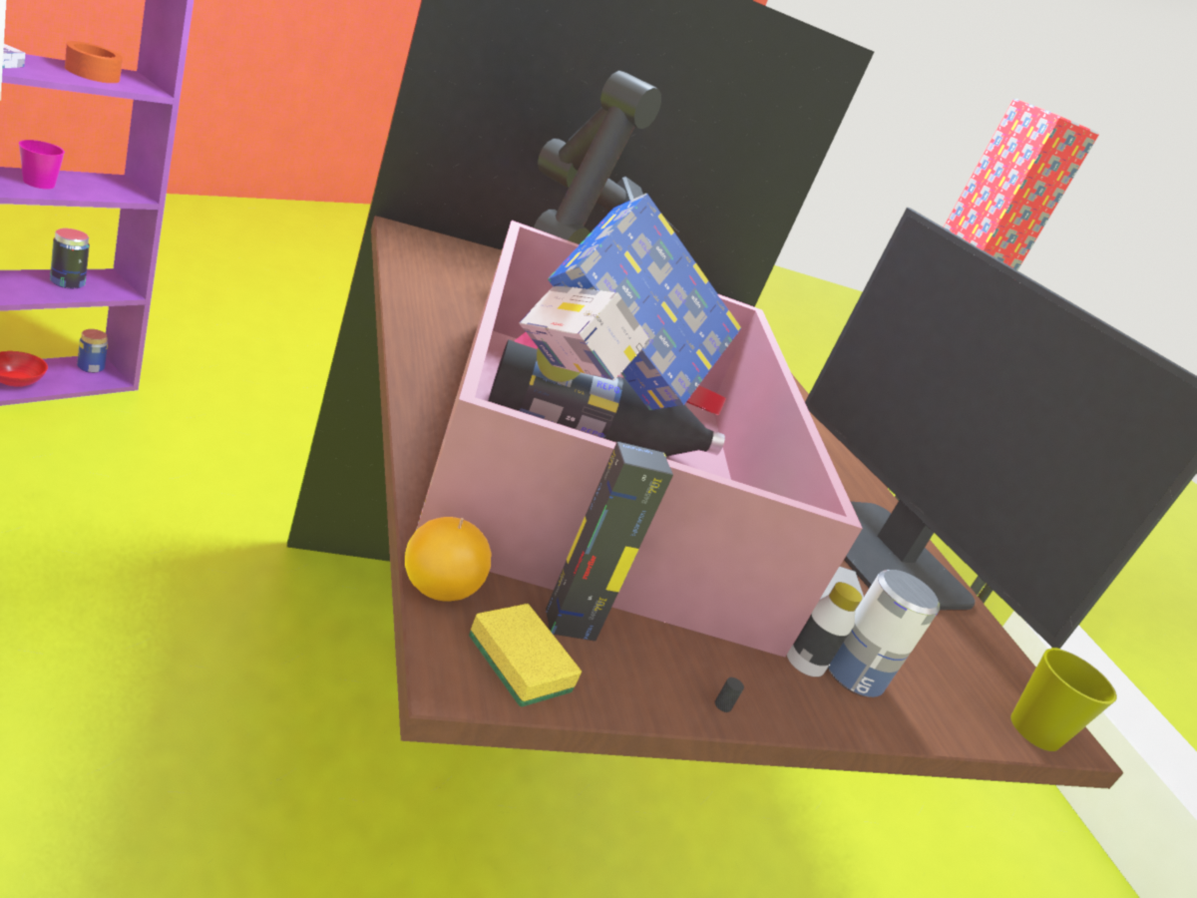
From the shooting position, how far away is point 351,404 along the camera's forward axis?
1.874 m

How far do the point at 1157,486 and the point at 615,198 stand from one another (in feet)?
3.107

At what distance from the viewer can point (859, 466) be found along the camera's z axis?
4.860 ft

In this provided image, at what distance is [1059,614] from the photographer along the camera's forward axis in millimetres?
1016

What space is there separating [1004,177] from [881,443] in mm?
1198

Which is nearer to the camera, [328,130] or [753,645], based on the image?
[753,645]

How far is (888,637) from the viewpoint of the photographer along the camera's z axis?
2.996 feet

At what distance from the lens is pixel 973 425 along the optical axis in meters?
1.134

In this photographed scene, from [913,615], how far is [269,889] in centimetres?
104.3

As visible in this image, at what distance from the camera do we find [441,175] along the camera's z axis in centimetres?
166.8

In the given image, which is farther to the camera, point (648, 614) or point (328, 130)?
point (328, 130)

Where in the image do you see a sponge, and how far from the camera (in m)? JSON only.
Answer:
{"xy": [524, 655], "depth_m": 0.785}

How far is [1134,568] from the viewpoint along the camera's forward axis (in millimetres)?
3707

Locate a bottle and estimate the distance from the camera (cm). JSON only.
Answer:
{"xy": [825, 630], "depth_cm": 92.6}

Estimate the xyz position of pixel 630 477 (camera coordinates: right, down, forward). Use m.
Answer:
(0.027, 0.024, 0.783)

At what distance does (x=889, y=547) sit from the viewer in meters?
1.243

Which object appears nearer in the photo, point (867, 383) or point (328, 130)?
point (867, 383)

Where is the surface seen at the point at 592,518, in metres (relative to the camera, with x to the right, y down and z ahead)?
(-0.006, 0.061, 0.820)

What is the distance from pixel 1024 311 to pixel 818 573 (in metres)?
0.435
